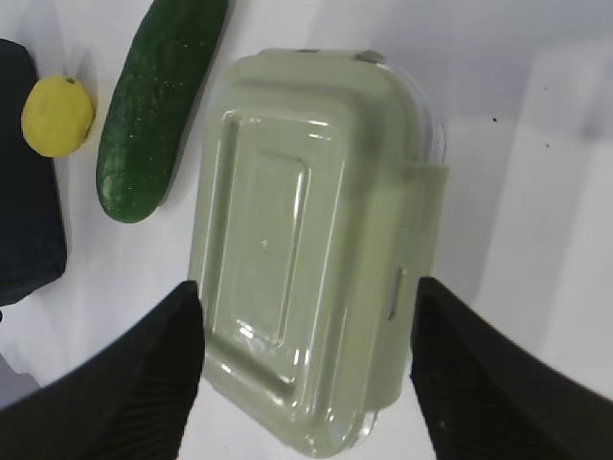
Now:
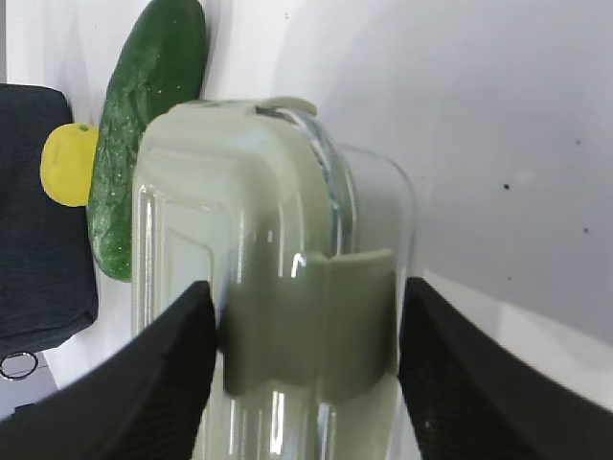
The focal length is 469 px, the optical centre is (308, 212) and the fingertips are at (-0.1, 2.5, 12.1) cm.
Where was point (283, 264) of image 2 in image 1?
[384, 167]
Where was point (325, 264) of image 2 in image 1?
[415, 167]
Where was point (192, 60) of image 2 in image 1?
[215, 20]
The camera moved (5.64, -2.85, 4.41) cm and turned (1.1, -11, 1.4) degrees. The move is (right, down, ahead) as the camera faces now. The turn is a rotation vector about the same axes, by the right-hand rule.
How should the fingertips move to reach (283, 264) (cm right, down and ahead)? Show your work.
Same point in image 1: (384, 167)
Lens distortion: small
With the camera's turn undone = (384, 167) rotated by (-1.1, 11, -1.4) degrees = (479, 171)
Shift in x = 479 - 283 = 196 px
Pixels from centre = 479 - 308 = 171 px
Depth = (focal length × move right - pixels from centre × move ahead) / shift = (469 × 5.64 - 171 × 4.41) / 196 = (2645.16 - 754.11) / 196 = 1891.05 / 196 = 9.6 cm
Right of the camera = (x - centre x) × depth / focal length = (283 - 308) × 9.6 / 469 = -0.5 cm
Down from the camera = (y - centre y) × depth / focal length = (264 - 212) × 9.6 / 469 = 1.1 cm
From the fingertips = (right, down, depth) - fingertips = (-0.5, 1.1, 9.6) - (-0.1, 2.5, 12.1) = (-0.4, -1.4, -2.5) cm
Would closing now pinch that exact spot? no
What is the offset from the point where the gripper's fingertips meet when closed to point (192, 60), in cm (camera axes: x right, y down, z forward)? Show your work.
Same point in image 1: (215, 20)
Lens distortion: small
With the camera's turn undone = (215, 20) rotated by (-1.1, 11, -1.4) degrees = (302, 35)
Shift in x = 302 - 192 = 110 px
Pixels from centre = 302 - 308 = -6 px
Depth = (focal length × move right - pixels from centre × move ahead) / shift = (469 × 5.64 - (-6) × 4.41) / 110 = (2645.16 - (-26.46)) / 110 = 2671.62 / 110 = 24.3 cm
Right of the camera = (x - centre x) × depth / focal length = (192 - 308) × 24.3 / 469 = -6.0 cm
Down from the camera = (y - centre y) × depth / focal length = (60 - 212) × 24.3 / 469 = -7.9 cm
From the fingertips = (right, down, depth) - fingertips = (-6.0, -7.9, 24.3) - (-0.1, 2.5, 12.1) = (-5.9, -10.4, 12.2) cm
Would closing now pinch that exact spot? no
